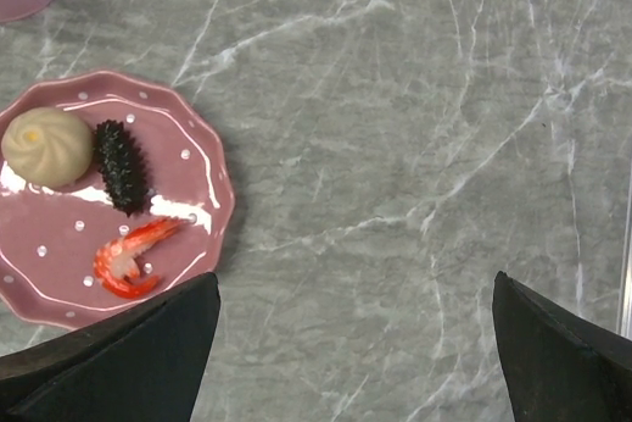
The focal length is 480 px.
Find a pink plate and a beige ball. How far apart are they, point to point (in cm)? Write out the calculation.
Pink plate: pixel (37, 236), depth ≈ 35.8 cm
Beige ball: pixel (48, 140), depth ≈ 33.4 cm
Gap in the image plane ≈ 7.2 cm
Depth gap = 35.8 - 33.4 = 2.4 cm
Total distance = √(gap in the image plane² + depth gap²) = √(7.2² + 2.4²) = 7.6 cm
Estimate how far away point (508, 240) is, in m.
0.410
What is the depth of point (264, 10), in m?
0.406
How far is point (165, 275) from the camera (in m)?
0.365
